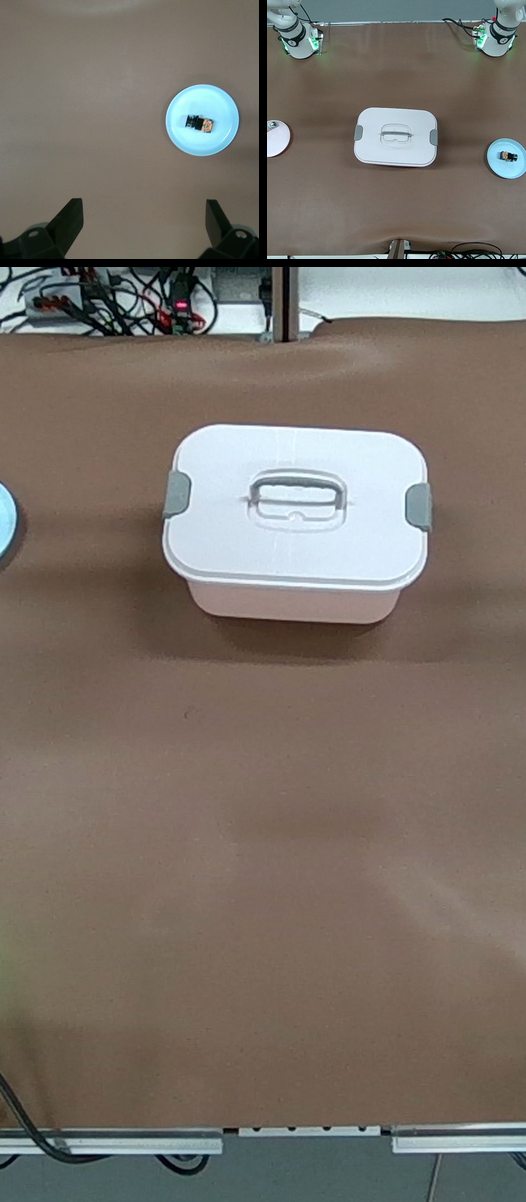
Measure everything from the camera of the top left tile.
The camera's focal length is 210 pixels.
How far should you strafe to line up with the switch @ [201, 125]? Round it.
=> right by 12 centimeters
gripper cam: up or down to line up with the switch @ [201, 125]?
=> up
